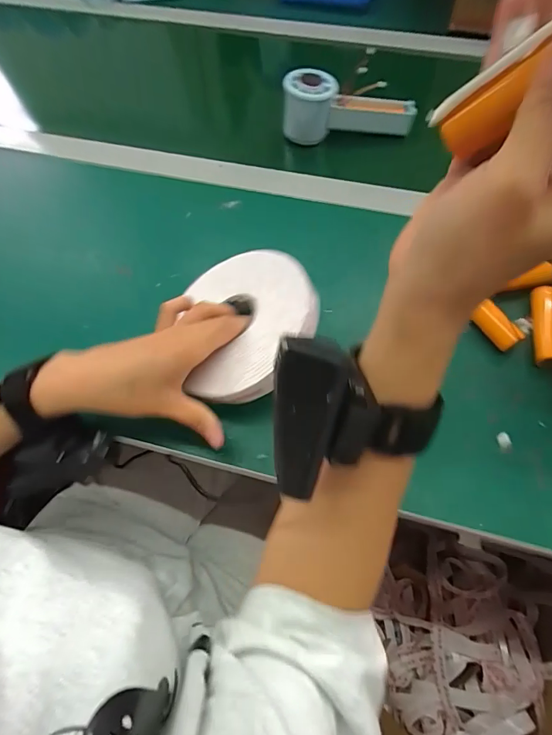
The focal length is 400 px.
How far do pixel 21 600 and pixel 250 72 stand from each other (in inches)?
40.30

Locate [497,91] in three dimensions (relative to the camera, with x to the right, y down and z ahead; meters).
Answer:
(0.081, -0.101, 0.141)

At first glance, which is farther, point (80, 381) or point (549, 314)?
point (549, 314)

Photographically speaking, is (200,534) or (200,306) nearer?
(200,306)

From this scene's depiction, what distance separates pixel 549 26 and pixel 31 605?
316 mm

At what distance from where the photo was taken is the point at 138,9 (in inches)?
25.13

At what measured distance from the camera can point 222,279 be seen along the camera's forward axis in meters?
0.341

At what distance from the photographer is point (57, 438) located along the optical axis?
28.0 centimetres

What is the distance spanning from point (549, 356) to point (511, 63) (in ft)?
0.818

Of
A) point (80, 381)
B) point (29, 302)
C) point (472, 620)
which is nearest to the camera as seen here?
point (80, 381)

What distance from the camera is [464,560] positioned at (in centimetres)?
63.7

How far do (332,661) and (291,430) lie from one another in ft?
0.394

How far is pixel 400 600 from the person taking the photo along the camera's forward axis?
651mm

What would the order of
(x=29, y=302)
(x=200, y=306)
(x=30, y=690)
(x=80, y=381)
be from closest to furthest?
(x=30, y=690) < (x=80, y=381) < (x=200, y=306) < (x=29, y=302)

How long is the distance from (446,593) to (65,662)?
24.21 inches

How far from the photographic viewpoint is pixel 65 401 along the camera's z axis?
0.905ft

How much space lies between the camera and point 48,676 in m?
0.168

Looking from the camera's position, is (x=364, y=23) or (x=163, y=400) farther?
(x=364, y=23)

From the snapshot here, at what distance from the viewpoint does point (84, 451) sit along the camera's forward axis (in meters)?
0.280

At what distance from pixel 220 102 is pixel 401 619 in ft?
3.933

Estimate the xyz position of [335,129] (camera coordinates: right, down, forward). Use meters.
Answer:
(0.072, -0.289, 0.476)

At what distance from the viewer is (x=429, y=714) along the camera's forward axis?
1.820 feet

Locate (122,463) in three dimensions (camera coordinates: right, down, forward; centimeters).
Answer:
(-18.0, 11.3, 47.5)
